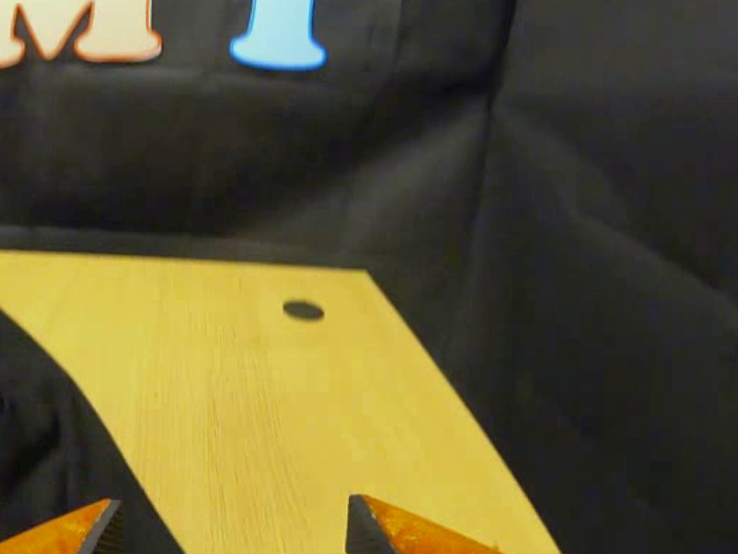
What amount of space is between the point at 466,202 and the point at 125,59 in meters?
0.74

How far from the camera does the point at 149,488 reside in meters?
0.26

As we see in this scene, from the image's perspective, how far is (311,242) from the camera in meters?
0.93

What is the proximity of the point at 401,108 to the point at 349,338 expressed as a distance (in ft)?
1.89

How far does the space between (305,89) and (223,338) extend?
1.851 ft

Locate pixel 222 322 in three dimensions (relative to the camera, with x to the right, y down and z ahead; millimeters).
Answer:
(-158, 55, 492)

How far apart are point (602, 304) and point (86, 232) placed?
924 mm

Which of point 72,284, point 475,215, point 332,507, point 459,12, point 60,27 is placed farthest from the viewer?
point 475,215

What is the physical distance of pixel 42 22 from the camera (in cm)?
56.2

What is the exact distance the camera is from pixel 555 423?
0.79 m

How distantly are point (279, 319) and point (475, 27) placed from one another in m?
0.80

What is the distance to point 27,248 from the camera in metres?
0.72

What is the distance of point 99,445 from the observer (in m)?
0.28

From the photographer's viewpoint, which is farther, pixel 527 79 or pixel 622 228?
pixel 527 79

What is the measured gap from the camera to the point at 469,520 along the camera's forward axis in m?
0.30

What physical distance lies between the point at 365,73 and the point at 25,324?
738mm

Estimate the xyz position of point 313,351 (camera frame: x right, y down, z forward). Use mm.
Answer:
(-55, 86, 480)

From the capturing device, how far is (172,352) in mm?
416

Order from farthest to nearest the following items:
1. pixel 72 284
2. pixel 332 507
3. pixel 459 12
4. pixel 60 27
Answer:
pixel 459 12 > pixel 60 27 > pixel 72 284 > pixel 332 507

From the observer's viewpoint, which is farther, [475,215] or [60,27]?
[475,215]

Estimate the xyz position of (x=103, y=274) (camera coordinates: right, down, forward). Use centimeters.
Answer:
(-33.9, -1.2, 54.2)

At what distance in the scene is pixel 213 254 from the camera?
0.87 m
